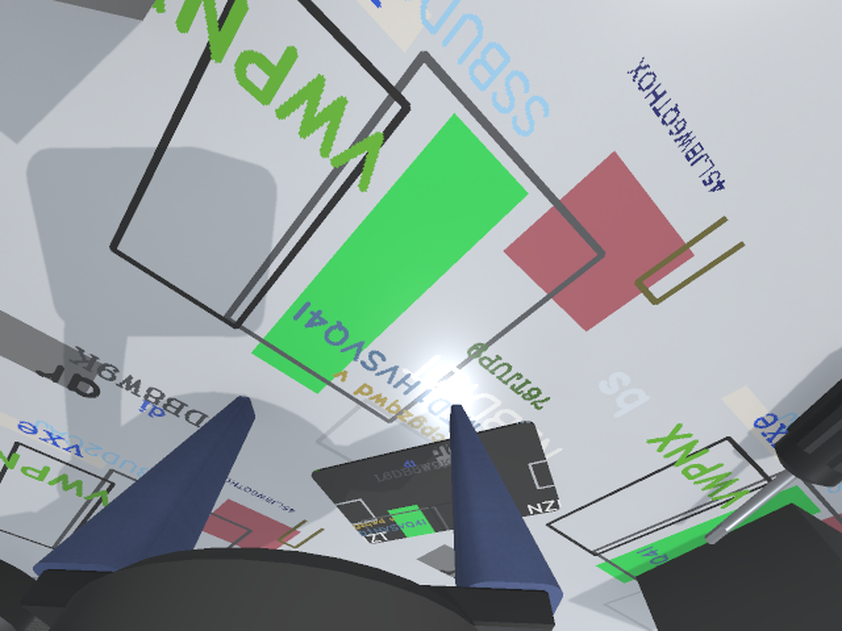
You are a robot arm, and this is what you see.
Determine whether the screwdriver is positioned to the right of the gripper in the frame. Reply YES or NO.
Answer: YES.
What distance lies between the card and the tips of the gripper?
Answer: 1.8 in.
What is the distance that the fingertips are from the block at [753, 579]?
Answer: 6.6 in.
